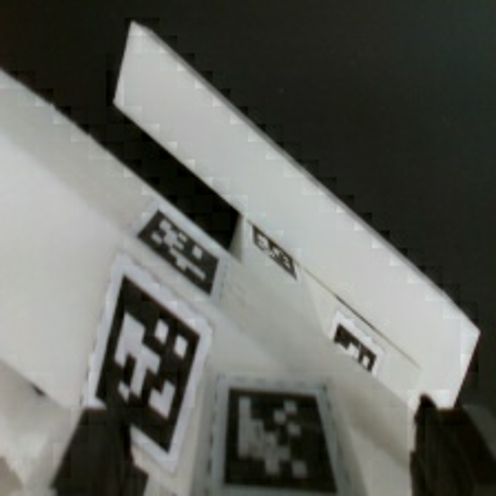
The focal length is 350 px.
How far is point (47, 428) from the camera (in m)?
0.103
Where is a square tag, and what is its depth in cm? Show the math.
Pixel: (151, 353)
Opposite edges: (96, 351), (199, 377)
Apparent span = √((199 - 96)² + (377 - 351)²) = 106 px
True span ≈ 2.6 cm
Distance = focal length × true span / apparent span = 350 × 2.6 / 106 = 8.6 cm
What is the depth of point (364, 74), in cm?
17.0
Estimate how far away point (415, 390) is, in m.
0.162
